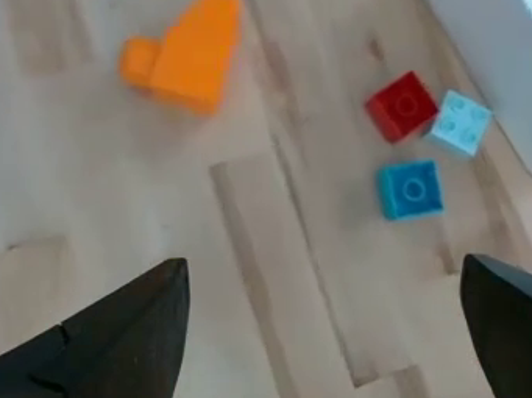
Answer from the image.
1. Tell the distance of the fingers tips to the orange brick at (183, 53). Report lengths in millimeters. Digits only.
209
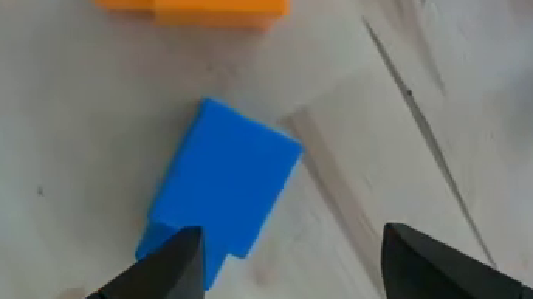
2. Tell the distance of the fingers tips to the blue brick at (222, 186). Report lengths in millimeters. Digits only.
43
